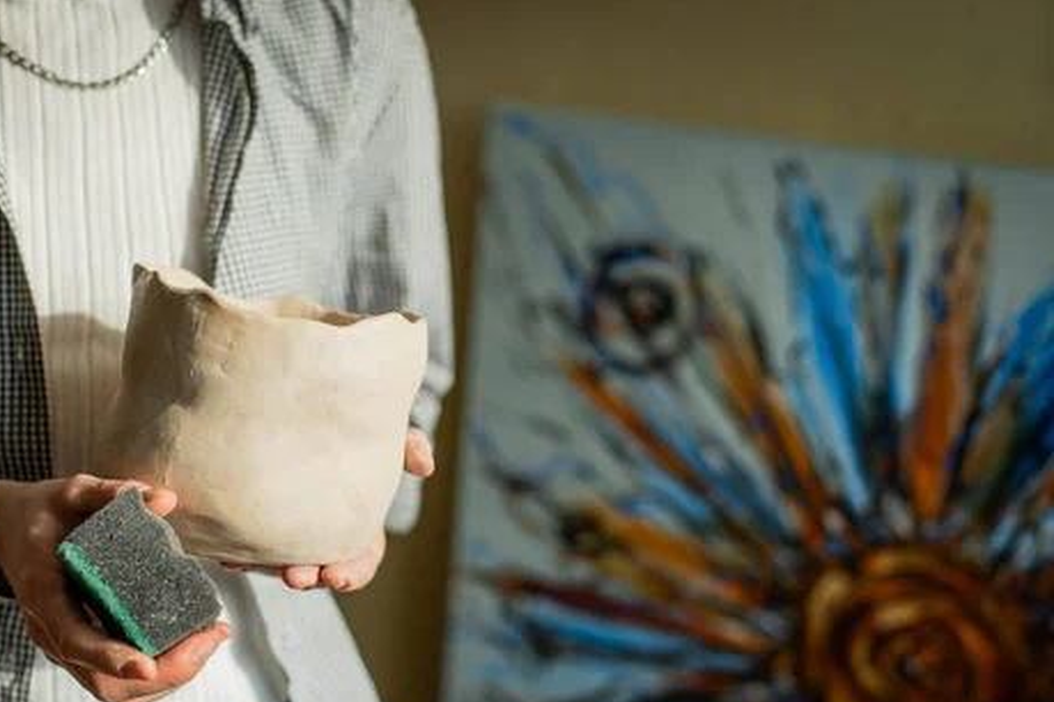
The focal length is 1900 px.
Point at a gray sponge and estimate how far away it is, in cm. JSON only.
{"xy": [138, 576], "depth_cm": 98.5}
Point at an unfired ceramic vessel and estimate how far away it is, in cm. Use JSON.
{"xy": [265, 418], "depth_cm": 105.3}
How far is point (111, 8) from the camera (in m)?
1.215
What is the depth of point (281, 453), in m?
1.060
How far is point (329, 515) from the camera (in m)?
1.080
